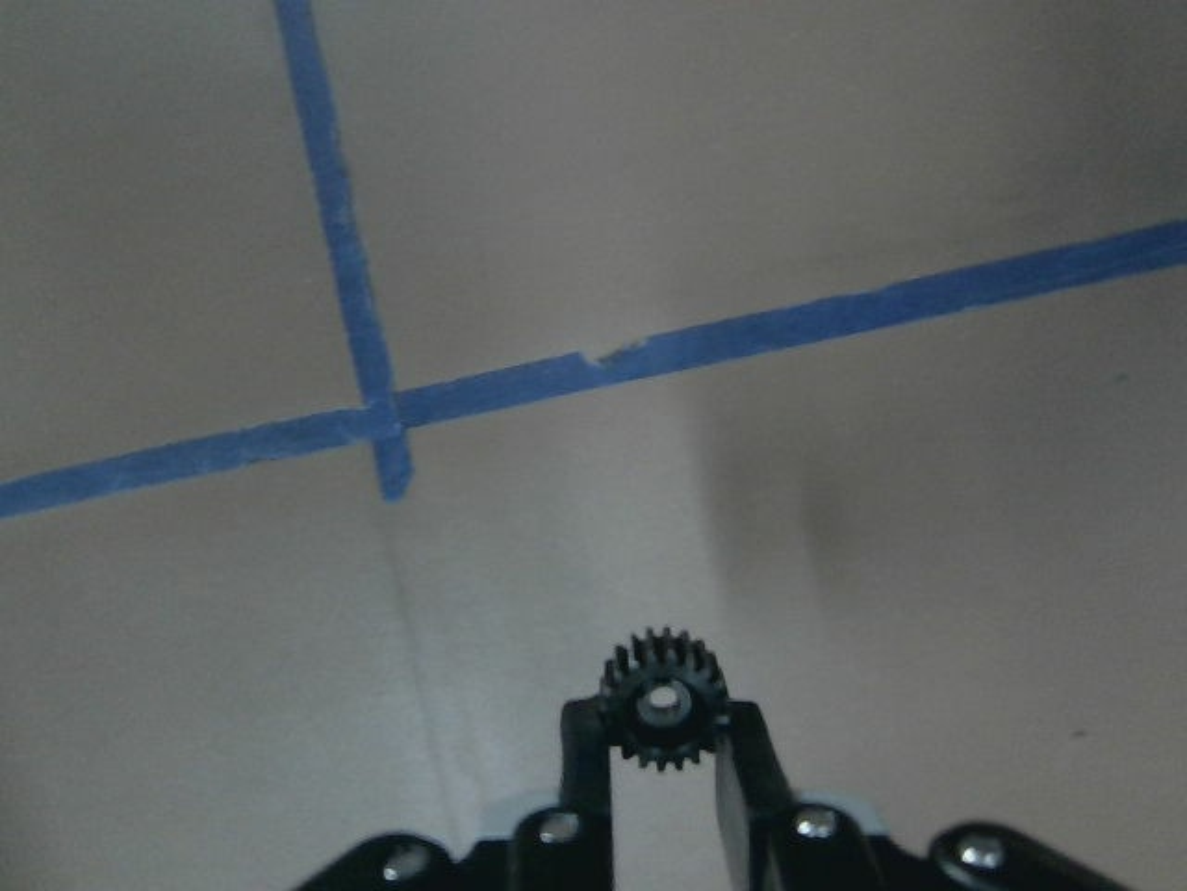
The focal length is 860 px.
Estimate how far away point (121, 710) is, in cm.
24.1
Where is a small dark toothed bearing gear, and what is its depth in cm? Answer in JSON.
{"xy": [664, 697], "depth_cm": 16.0}
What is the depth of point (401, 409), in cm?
22.5
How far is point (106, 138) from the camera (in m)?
0.232
